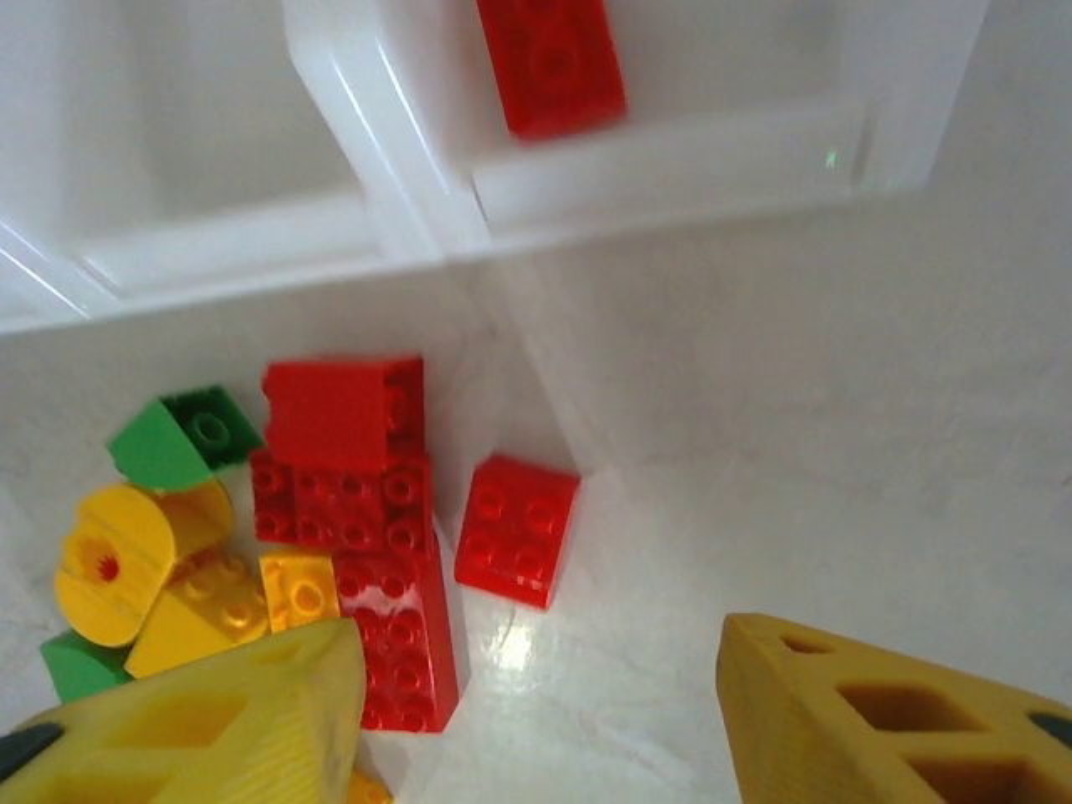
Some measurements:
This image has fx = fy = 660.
If you convert top-origin pixel y to y-up coordinates using y' = height - y, which has the smaller y', the red lego @ <344, 411> or the red block @ <548, 46>?
The red lego
To pass between the red lego @ <344, 411> and the red block @ <548, 46> without going around either, which side of the red lego @ <344, 411> should the fingers skim past, right or left?
Right
After a 180-degree roll of the camera about its lens axis, is the red block @ <548, 46> pictured to the left or right of the red lego @ <344, 411>?
Left
